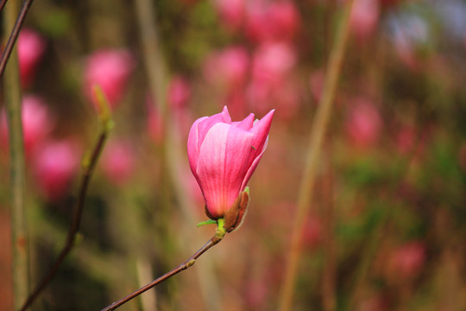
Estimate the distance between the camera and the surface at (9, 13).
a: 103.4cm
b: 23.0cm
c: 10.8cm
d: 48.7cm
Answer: d
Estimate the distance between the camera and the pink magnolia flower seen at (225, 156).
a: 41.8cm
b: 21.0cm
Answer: a
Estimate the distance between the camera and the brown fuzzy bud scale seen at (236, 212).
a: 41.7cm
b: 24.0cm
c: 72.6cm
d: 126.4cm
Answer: a
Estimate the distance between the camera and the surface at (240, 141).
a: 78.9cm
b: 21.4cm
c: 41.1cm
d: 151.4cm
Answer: c
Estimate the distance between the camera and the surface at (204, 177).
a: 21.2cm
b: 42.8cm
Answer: b
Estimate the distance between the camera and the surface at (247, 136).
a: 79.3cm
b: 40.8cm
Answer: b
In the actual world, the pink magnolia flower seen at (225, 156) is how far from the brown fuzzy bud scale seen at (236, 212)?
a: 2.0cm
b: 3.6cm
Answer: b
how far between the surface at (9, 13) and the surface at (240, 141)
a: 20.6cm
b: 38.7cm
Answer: a
